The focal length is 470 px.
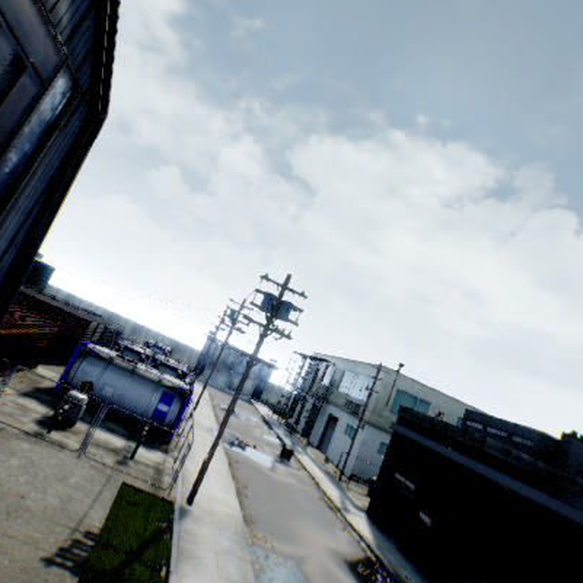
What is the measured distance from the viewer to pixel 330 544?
23584mm

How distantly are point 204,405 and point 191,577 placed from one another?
109 ft

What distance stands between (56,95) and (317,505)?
26.3 metres

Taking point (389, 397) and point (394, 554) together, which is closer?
point (394, 554)

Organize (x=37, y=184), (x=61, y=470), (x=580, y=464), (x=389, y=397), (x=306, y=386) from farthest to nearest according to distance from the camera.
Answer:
(x=306, y=386) > (x=389, y=397) > (x=580, y=464) > (x=61, y=470) > (x=37, y=184)

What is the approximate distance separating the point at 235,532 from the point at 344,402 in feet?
98.0

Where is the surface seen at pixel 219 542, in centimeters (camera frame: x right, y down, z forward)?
(-249, 847, 1733)

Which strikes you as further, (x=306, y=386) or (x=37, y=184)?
(x=306, y=386)

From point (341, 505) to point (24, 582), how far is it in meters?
24.8

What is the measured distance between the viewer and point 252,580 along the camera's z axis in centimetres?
1575

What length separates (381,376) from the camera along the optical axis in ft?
145

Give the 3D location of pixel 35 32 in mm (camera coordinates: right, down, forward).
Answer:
(-5689, -5755, 9637)

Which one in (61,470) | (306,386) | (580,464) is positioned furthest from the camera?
(306,386)

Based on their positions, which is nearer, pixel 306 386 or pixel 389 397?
pixel 389 397

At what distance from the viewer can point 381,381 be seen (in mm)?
43706

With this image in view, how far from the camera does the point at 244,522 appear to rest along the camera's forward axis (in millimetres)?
21033

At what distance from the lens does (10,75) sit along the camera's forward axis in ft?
32.4

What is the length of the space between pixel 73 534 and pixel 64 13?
1280cm

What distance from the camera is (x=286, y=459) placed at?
39.7 meters

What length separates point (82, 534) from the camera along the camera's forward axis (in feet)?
41.2

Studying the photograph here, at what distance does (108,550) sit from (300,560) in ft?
29.6

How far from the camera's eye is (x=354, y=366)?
169 ft

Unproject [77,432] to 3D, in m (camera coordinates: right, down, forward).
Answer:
(-9.56, 6.12, 21.83)
